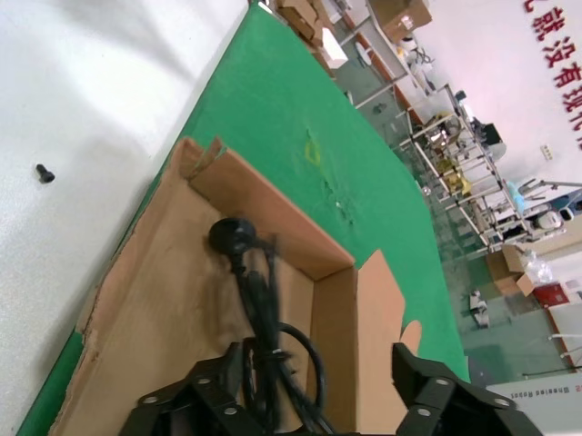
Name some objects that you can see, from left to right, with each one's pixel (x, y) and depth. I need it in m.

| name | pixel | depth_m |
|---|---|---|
| black screw | [46, 176] | 0.220 |
| open cardboard box | [165, 302] | 0.242 |
| metal frame cart | [502, 223] | 5.002 |
| brown cardboard box | [506, 267] | 4.711 |
| clear plastic bag | [539, 272] | 4.859 |

